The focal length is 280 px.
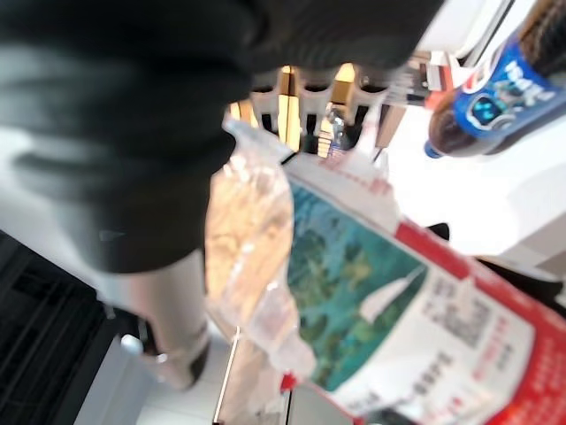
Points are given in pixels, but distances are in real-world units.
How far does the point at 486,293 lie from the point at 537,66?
192 millimetres

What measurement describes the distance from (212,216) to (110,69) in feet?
0.202

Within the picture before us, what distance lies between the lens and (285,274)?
10.0 cm

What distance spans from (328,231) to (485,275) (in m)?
0.055

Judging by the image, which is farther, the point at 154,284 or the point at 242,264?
the point at 242,264

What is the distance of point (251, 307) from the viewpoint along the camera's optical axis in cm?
10.3

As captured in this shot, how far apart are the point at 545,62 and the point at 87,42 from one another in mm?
262

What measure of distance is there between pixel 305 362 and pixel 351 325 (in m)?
0.023

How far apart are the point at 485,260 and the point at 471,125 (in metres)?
0.197

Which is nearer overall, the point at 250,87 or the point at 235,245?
the point at 250,87

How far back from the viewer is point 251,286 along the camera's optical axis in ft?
0.331

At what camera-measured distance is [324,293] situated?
0.098 m

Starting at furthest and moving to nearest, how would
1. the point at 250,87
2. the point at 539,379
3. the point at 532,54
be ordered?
the point at 532,54 > the point at 539,379 > the point at 250,87

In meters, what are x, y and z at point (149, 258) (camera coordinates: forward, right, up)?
(0.064, -0.028, -0.007)

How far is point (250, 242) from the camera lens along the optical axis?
0.099 metres

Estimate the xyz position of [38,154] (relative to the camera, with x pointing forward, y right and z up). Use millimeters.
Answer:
(50, -41, 13)

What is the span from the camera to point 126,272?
6.5 cm

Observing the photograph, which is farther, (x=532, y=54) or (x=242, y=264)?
(x=532, y=54)

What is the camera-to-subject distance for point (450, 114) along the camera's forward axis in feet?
0.909

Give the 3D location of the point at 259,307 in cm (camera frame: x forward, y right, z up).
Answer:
(10.3, -0.4, -3.0)

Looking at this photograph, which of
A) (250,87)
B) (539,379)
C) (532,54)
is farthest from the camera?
(532,54)

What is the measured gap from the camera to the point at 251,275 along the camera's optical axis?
100 millimetres

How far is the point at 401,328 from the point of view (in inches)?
3.54
